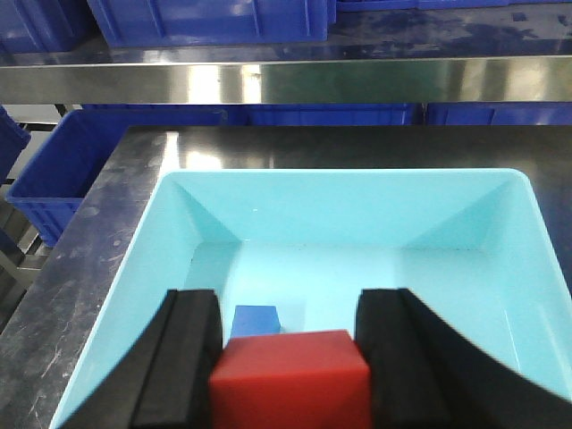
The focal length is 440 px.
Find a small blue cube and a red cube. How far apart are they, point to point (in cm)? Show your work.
Small blue cube: pixel (256, 318), depth ≈ 36.5 cm
Red cube: pixel (291, 381), depth ≈ 8.7 cm
Difference in the image plane ≈ 6.8 cm
Depth difference = 36.5 - 8.7 = 27.8 cm
Total distance = √(difference in the image plane² + depth difference²) = √(6.8² + 27.8²) = 28.6 cm
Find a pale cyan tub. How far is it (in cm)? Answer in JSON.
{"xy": [135, 268], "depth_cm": 34.5}
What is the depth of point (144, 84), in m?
0.56
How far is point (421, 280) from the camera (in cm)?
41.4
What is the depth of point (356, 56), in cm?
52.3
